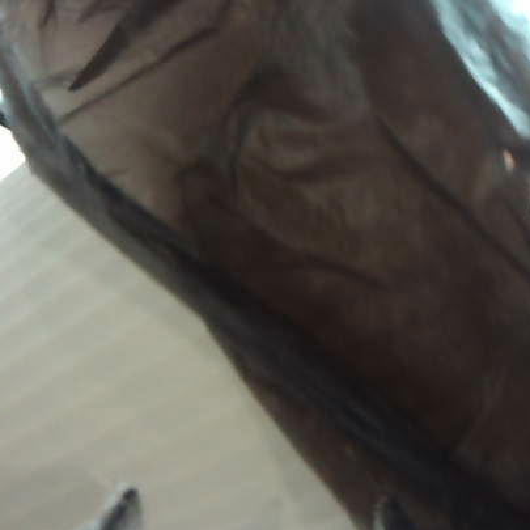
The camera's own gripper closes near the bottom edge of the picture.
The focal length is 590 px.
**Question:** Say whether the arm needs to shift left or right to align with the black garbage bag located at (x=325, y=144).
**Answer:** right

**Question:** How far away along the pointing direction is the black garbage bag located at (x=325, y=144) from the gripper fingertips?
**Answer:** 2.0 in

